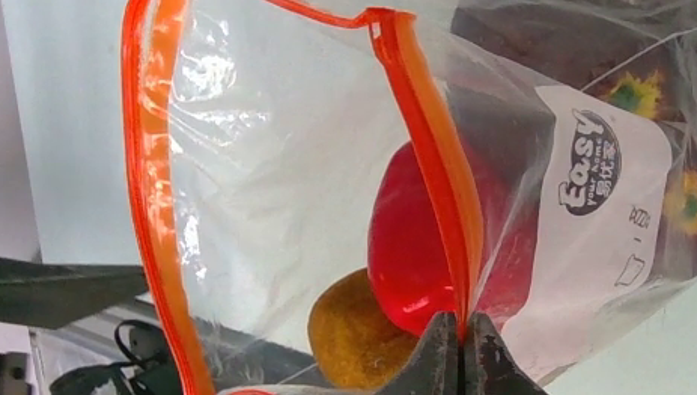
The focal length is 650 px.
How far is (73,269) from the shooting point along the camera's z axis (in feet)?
0.901

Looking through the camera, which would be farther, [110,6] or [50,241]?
[50,241]

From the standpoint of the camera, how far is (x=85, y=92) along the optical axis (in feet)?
2.212

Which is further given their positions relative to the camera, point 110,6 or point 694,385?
point 110,6

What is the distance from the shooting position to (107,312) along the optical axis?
2.380 feet

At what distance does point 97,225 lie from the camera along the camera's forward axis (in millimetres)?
707

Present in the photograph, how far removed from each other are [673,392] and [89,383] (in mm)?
436

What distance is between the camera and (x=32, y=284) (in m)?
0.273

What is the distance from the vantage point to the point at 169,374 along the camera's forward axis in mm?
599

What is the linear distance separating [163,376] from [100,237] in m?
0.182

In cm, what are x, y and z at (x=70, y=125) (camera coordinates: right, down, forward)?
(-26.8, -6.8, 70.2)

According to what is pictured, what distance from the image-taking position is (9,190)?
80.9cm

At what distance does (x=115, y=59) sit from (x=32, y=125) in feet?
0.548

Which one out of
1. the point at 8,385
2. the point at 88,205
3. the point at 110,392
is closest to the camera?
the point at 8,385

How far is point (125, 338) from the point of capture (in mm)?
695

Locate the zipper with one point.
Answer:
[432, 142]

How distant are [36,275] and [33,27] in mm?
511

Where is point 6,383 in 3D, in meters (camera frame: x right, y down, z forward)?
(-0.144, 0.081, 0.300)
